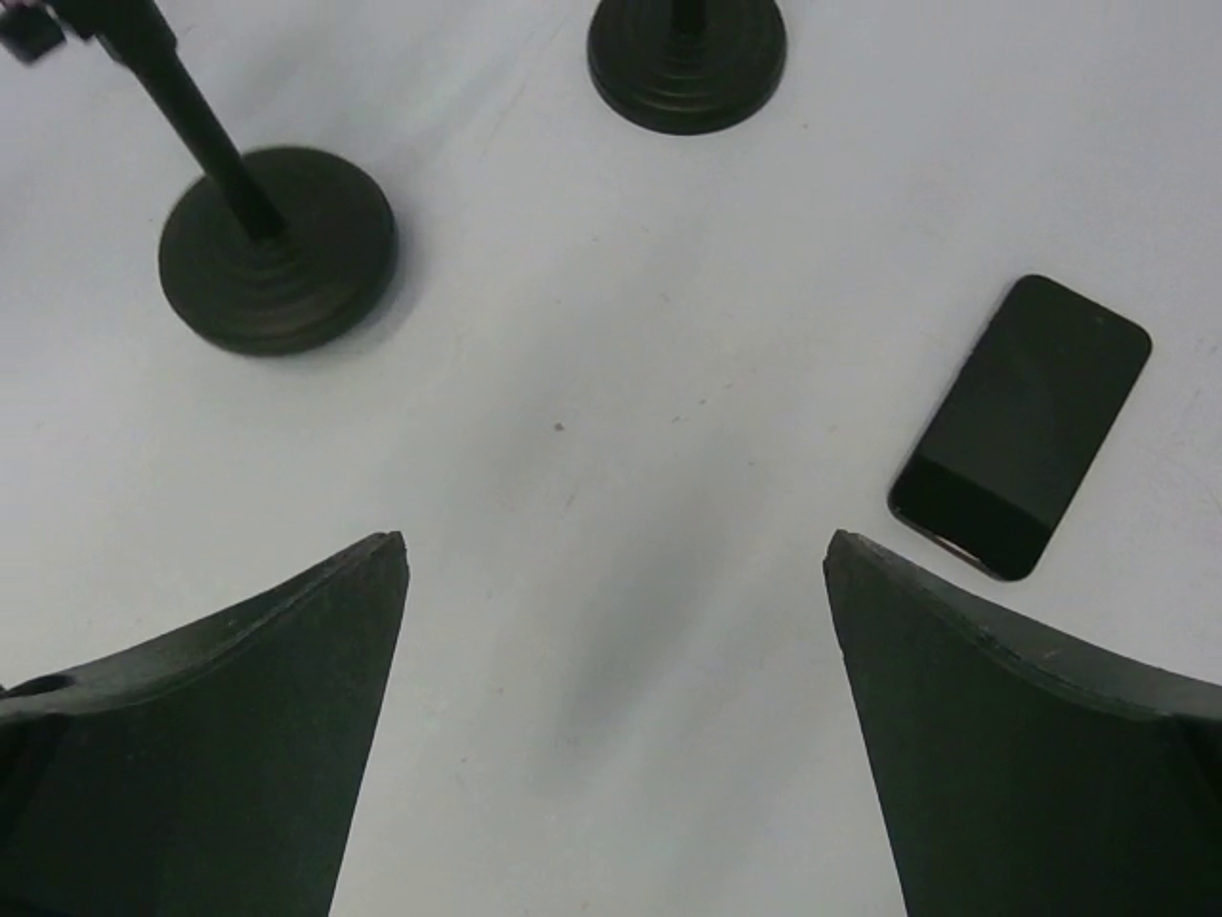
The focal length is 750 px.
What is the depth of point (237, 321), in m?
0.354
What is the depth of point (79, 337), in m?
0.388
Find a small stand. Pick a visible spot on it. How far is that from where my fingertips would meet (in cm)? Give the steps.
Where the fingertips would meet: pixel (613, 548), depth ≈ 14.9 cm
Small stand: pixel (676, 65), depth ≈ 40.4 cm
Forward = object depth - fingertip depth = 40.4 - 14.9 = 25.5 cm
Right of the fingertips ≈ 3.2 cm
Down from the fingertips ≈ -23.4 cm
Distance = √(forward² + right² + down²) = √(25.5² + 3.2² + (-23.4)²) = 34.8 cm
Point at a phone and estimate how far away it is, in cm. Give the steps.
Location: (999, 463)
Opposite edges: (952, 385), (1089, 464)
Size in the image = √((1089 - 952)² + (464 - 385)²) = 158 px
Real size ≈ 7.1 cm
Distance from the camera = focal length × real size / size in the image = 750 × 7.1 / 158 = 33.7 cm
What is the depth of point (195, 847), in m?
0.077
